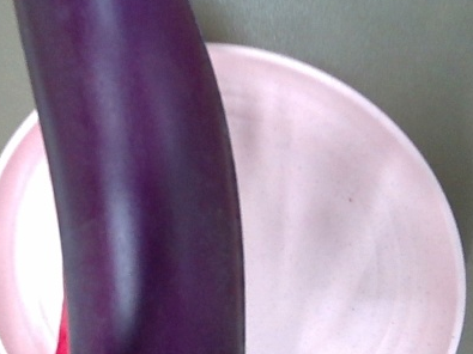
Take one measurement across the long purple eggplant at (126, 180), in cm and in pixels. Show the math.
Actual size ≈ 3.4 cm
Edge pixels: (54, 190), (232, 166)
Size in the image = √((232 - 54)² + (190 - 166)²) = 180 px
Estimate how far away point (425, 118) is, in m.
0.182
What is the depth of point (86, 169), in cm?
8.2
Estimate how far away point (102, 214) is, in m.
0.082
